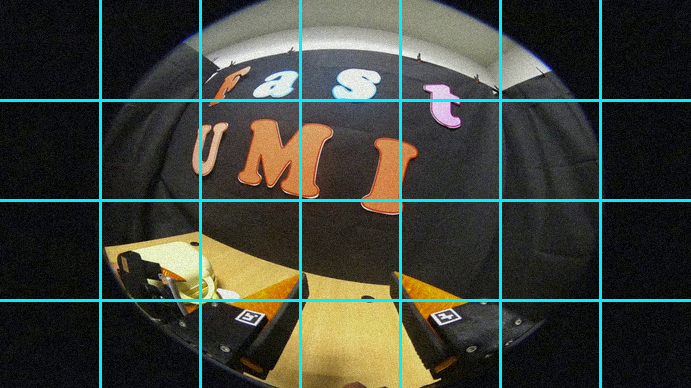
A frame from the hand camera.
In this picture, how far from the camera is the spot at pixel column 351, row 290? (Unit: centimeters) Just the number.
62.5
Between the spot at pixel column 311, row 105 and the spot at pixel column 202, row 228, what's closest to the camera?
spot at pixel column 311, row 105
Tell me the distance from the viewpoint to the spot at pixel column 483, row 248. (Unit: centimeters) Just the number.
57.9
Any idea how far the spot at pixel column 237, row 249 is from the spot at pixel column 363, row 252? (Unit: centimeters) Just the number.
56.8
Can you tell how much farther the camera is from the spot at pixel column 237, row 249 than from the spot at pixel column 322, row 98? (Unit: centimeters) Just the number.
17.2
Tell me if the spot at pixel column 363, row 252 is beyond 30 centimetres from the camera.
yes
